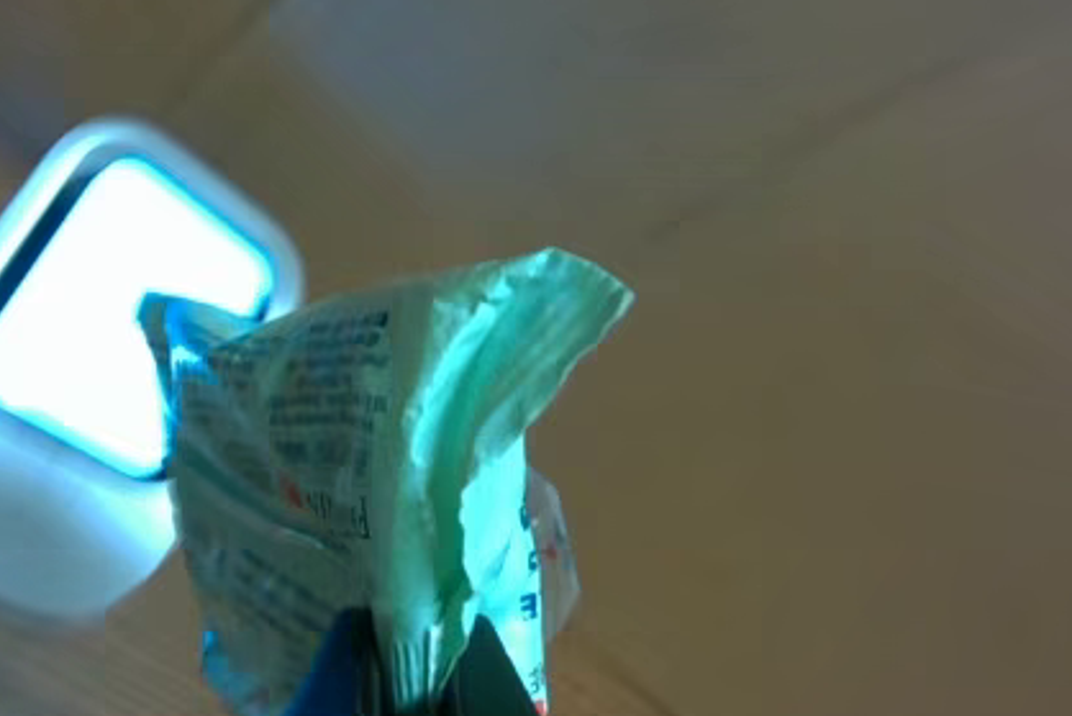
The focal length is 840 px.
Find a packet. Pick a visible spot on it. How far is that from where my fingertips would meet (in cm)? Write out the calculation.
Where the fingertips would meet: pixel (424, 656), depth ≈ 9.5 cm
Packet: pixel (357, 406), depth ≈ 9.1 cm
Ahead = object depth − fingertip depth = 9.1 − 9.5 = -0.4 cm
Right of the fingertips ≈ -0.7 cm
Down from the fingertips ≈ -2.9 cm
Straight-line distance = √(ahead² + right² + down²) = √((-0.4)² + (-0.7)² + (-2.9)²) = 3.0 cm
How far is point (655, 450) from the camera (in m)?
0.357
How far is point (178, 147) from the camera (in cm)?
31.6
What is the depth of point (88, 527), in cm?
21.9
